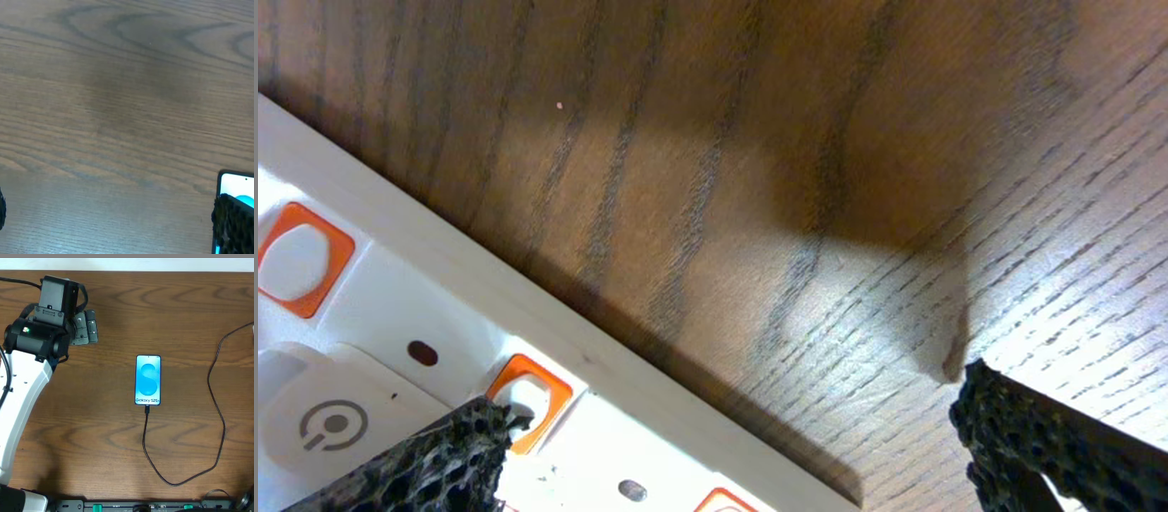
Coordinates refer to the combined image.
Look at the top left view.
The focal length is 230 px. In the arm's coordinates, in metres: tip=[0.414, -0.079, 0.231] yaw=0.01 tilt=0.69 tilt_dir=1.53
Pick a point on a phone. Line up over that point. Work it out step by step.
Phone: at (245, 190)
Going straight down, the gripper lands at: (100, 189)
Error right in the image: about 0.205 m
Error up in the image: about 0.000 m
Image right, in the arm's axes = (cos(yaw), sin(yaw)) = (cos(0.01), sin(0.01)) = (1.000, 0.010)
Image up, in the arm's axes = (-sin(yaw), cos(yaw)) = (-0.010, 1.000)
Move = error right * image right + error up * image up = 0.205 * (1.000, 0.010) + 0.000 * (-0.010, 1.000) = (0.205, 0.002) m
Goal = tip + move = (0.414, -0.079) + (0.205, 0.002) = (0.619, -0.077) m
Distance to move = sqrt(0.205^2 + 0.002^2) = 0.205 m
Lined up to begin with (within 0.02 m)? 0.205 >= 0.02, so no
